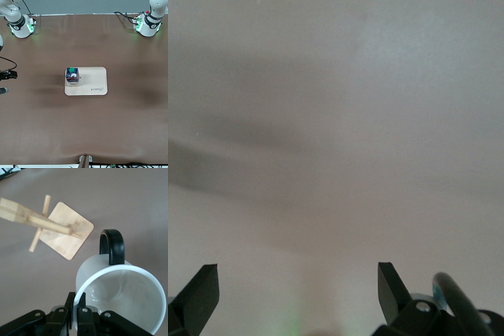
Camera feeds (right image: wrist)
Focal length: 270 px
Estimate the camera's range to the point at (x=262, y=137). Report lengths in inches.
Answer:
Around 17.3 in
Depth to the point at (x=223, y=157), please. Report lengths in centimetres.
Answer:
Around 44.8 cm
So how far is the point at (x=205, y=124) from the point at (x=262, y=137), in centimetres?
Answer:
Around 9.5 cm
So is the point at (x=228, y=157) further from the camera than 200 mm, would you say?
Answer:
Yep
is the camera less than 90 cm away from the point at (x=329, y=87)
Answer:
Yep
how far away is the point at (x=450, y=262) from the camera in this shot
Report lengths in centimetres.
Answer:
Around 55.8 cm
